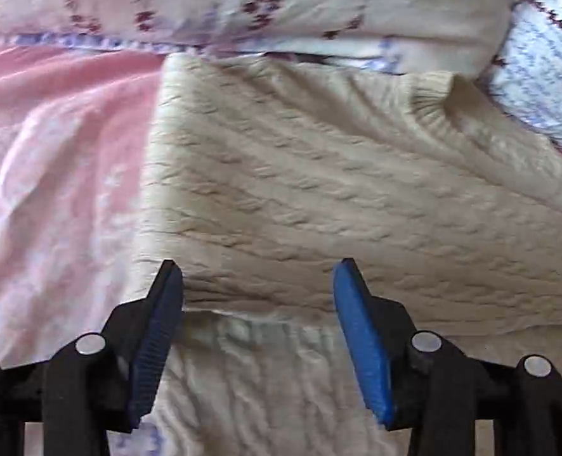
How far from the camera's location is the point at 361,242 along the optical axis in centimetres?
17.7

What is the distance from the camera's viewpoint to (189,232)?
0.15 metres

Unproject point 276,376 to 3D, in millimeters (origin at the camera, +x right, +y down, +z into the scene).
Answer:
(-1, 57, 142)

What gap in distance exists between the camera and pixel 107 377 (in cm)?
7.1

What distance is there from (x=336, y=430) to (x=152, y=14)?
22.1 centimetres

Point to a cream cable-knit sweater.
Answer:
(365, 197)

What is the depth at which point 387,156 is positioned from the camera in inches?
8.25

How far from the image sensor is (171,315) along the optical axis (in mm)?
104

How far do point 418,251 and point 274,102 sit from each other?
0.11m

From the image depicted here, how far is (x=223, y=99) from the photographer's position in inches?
7.44

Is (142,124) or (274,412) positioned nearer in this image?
(274,412)

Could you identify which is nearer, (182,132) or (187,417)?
(187,417)

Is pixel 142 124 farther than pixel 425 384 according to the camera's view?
Yes

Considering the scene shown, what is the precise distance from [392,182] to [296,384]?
0.382 feet

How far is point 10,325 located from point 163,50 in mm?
186

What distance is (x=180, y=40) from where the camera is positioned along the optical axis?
20.9 centimetres

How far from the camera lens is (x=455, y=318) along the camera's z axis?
0.18 metres

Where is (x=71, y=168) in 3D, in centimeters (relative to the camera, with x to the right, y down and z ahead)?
(-10.2, -2.7, 16.9)
